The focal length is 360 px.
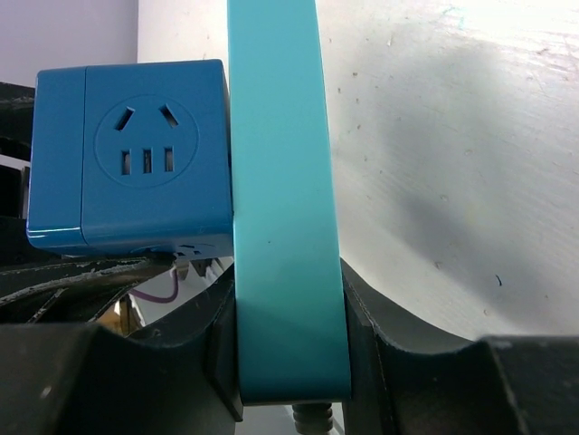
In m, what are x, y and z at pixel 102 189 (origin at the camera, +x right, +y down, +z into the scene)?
(-0.057, -0.010, 0.103)

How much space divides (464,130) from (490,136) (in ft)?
0.04

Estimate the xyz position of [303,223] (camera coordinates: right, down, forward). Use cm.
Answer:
(0.2, 0.0, 10.6)

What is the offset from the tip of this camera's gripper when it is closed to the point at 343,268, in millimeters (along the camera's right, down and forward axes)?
(18, -2, -22)

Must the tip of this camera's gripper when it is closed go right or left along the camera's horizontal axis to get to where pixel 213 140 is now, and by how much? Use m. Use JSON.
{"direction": "left", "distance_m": 0.024}

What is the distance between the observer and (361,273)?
22.5 centimetres

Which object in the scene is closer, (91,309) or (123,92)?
(123,92)

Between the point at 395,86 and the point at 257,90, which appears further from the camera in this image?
the point at 395,86

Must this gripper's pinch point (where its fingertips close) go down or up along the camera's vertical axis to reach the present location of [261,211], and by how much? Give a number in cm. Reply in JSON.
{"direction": "up", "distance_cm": 2.1}

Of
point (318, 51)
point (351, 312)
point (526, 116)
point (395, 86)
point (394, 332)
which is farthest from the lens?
point (395, 86)

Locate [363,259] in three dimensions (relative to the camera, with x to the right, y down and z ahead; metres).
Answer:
(0.042, 0.023, 0.223)

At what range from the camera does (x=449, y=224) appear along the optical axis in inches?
6.87

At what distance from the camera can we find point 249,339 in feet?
0.32

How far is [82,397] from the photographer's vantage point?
3.6 cm

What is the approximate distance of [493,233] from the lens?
0.16m

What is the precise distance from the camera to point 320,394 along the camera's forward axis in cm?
9.6

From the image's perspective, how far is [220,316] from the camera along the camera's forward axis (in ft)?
0.28

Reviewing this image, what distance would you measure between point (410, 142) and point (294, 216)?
10.7 centimetres

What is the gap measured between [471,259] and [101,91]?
0.17 meters

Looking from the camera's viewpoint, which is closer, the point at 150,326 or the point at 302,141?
the point at 150,326

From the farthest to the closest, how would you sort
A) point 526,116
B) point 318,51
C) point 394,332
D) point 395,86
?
point 395,86, point 526,116, point 318,51, point 394,332

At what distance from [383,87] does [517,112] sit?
2.84 inches

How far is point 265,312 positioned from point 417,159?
12.4 cm

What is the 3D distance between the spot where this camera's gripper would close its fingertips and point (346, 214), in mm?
89

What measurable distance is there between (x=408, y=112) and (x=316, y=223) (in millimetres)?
110

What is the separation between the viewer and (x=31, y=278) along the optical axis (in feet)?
0.38

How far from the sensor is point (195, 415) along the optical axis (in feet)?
0.22
